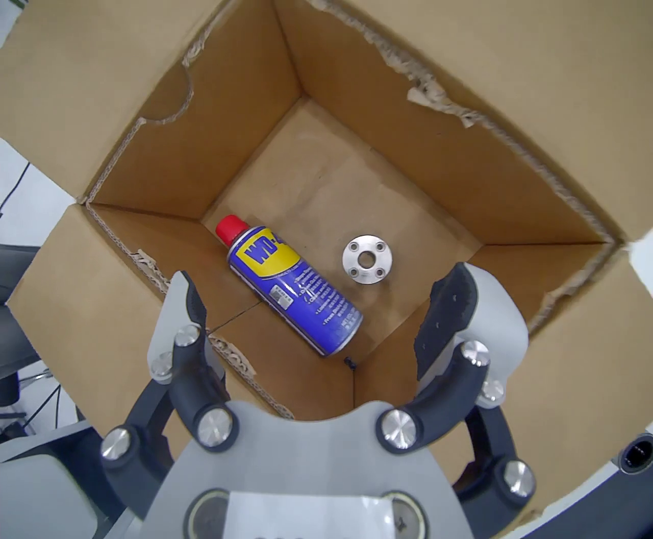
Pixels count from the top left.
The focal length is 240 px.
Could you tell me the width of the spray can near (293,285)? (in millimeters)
60mm.
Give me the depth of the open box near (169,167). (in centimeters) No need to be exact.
24cm.
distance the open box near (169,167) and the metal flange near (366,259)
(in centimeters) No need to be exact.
23cm.
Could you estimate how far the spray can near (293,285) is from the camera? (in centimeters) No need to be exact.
26cm.
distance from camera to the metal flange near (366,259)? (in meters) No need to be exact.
0.29m.
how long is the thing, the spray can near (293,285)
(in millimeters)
200mm.
